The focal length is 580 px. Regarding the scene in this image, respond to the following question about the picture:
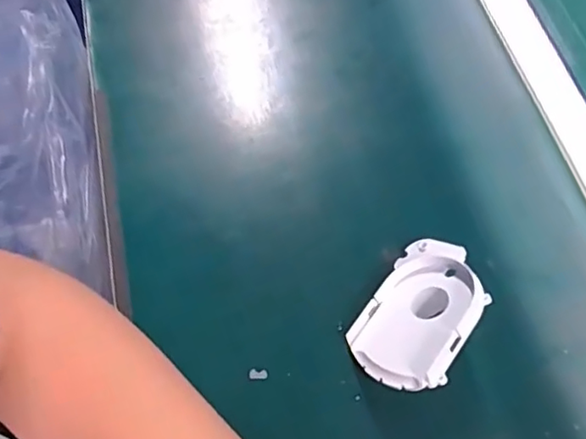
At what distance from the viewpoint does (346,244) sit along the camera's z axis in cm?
40.6

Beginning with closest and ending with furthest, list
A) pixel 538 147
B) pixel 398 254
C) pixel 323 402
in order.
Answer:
pixel 323 402, pixel 398 254, pixel 538 147

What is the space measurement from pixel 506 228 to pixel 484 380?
112mm

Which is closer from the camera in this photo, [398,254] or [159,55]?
[398,254]

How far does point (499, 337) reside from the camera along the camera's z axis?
1.232ft

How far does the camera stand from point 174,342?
1.194 feet

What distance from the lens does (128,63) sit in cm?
46.9

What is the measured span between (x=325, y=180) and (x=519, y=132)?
0.503 feet

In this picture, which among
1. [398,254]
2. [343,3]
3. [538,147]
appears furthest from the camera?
[343,3]

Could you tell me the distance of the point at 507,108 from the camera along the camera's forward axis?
461 mm

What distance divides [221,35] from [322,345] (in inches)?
10.54

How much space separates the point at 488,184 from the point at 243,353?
21.5 cm

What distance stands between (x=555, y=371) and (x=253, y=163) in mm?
248

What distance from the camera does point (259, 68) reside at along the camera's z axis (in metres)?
0.466

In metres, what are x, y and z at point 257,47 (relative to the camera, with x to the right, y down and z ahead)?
(-0.029, -0.141, 0.473)

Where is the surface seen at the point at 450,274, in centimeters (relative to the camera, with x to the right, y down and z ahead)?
(9.9, 3.5, 37.1)

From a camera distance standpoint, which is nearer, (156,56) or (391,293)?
(391,293)

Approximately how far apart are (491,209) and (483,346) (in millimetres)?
102

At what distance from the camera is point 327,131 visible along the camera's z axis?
45.3 cm

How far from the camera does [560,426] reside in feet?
1.188

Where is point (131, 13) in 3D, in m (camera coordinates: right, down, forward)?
(-0.140, -0.179, 0.494)

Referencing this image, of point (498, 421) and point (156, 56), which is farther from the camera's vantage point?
point (156, 56)

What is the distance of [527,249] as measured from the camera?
410 millimetres
